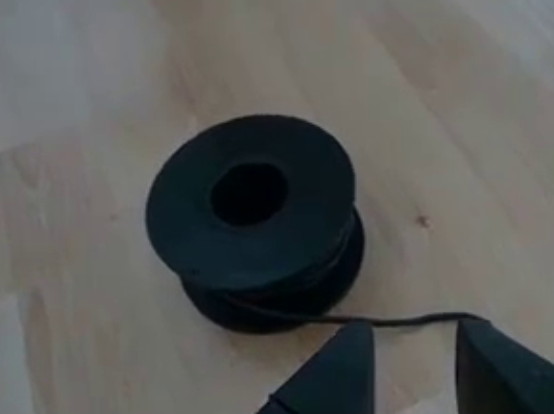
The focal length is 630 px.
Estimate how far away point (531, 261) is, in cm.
21.1
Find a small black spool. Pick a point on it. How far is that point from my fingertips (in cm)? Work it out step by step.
Where the fingertips would meet: at (418, 346), depth ≈ 10.9 cm
Small black spool: at (255, 229), depth ≈ 18.6 cm
Forward = object depth - fingertip depth = 18.6 - 10.9 = 7.7 cm
Right of the fingertips ≈ -4.1 cm
Down from the fingertips ≈ -2.2 cm
Distance = √(forward² + right² + down²) = √(7.7² + (-4.1)² + (-2.2)²) = 9.0 cm
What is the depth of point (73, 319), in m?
0.216
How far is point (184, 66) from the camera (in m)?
0.281
